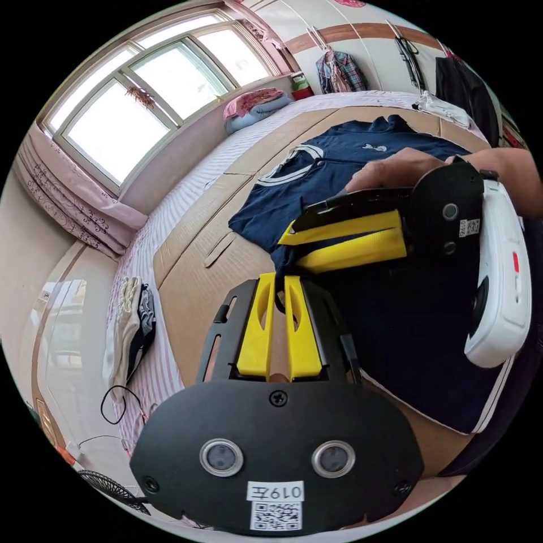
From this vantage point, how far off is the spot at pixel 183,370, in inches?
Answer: 13 inches
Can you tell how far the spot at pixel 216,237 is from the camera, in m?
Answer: 0.50 metres
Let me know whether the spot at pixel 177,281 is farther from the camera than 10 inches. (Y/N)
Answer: Y
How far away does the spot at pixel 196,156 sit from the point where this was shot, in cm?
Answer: 170 centimetres
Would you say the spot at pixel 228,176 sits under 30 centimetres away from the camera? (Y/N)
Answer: N
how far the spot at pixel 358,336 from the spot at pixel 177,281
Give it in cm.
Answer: 56 centimetres
